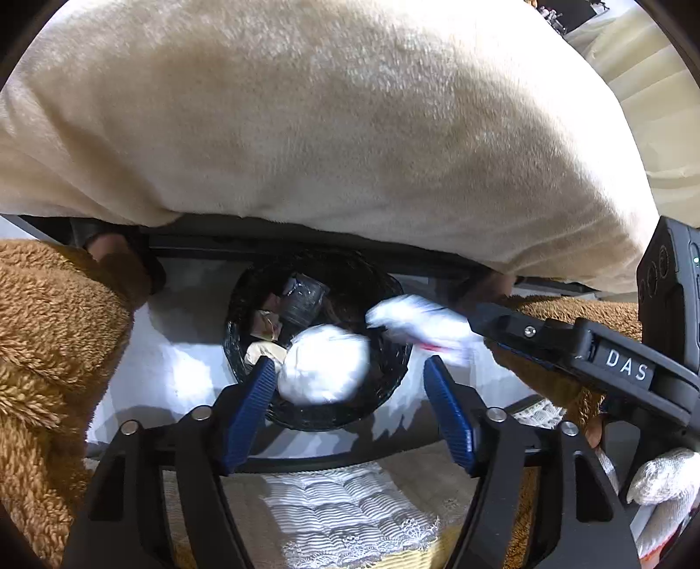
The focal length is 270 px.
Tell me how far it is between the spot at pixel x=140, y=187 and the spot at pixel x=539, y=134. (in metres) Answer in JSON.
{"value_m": 0.191}
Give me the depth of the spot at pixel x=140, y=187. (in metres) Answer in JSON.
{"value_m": 0.102}
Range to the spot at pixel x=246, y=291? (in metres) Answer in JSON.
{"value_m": 0.337}
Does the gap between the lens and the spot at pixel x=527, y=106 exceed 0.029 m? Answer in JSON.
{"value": true}
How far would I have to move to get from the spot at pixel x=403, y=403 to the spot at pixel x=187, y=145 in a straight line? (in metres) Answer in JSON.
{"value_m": 0.552}
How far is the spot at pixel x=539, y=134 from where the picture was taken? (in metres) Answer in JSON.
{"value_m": 0.078}
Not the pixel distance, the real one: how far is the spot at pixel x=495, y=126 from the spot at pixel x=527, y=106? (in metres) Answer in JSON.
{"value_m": 0.018}
